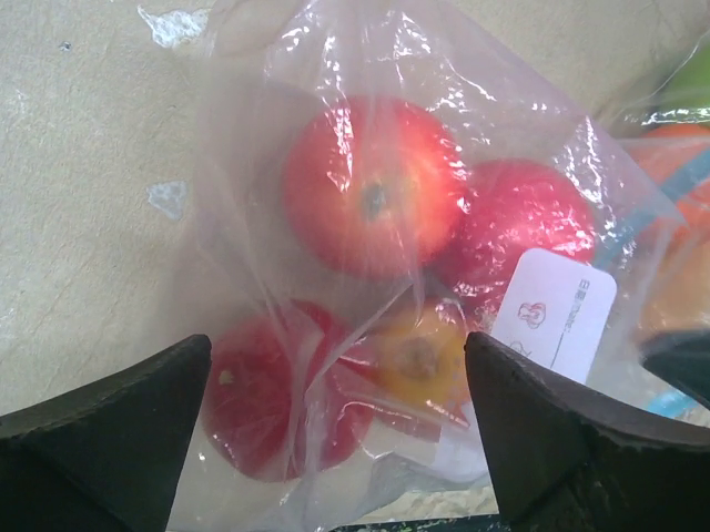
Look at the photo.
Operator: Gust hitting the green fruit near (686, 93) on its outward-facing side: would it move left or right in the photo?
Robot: left
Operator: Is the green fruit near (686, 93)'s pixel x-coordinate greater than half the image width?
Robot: yes
